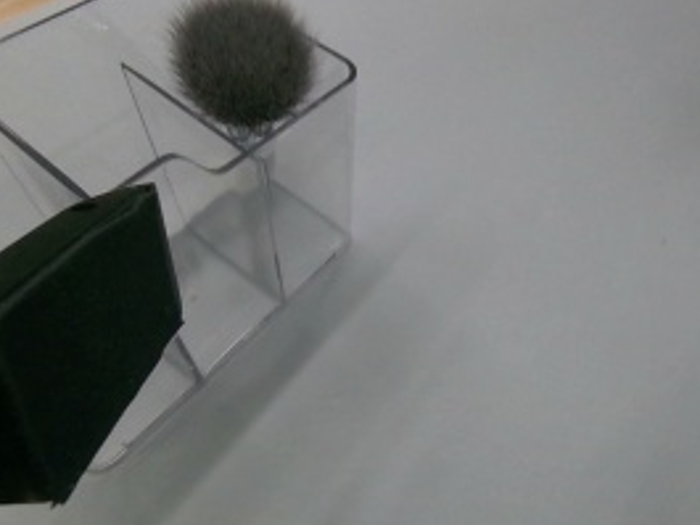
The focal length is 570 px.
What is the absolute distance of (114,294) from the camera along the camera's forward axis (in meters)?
0.079

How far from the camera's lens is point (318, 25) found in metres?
0.322

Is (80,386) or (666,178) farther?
(666,178)

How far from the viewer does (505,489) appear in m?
0.184

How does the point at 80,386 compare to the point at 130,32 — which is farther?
the point at 130,32

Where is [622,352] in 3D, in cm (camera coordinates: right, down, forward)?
(10.5, 3.5, 21.1)

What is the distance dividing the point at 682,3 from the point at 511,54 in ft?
0.453

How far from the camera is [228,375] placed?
8.22 inches

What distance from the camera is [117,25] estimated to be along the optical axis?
170mm

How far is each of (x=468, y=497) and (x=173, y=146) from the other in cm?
15.0

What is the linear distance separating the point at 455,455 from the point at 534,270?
8.5 centimetres

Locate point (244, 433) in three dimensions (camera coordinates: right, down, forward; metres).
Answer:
(-0.035, 0.058, 0.197)

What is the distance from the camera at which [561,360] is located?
209 mm

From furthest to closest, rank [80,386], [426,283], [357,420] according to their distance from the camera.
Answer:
[426,283]
[357,420]
[80,386]

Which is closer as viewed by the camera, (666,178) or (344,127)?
(344,127)

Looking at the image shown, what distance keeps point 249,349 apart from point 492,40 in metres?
0.223

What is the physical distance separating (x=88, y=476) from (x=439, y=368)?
0.397ft

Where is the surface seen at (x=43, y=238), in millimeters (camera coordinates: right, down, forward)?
(-39, -3, 77)

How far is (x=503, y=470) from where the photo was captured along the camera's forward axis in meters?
0.188

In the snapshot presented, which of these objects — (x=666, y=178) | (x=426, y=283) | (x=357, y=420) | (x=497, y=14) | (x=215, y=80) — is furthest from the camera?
(x=497, y=14)

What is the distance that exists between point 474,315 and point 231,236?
10.1cm

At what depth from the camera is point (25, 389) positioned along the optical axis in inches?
2.51

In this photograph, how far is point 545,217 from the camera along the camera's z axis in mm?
247
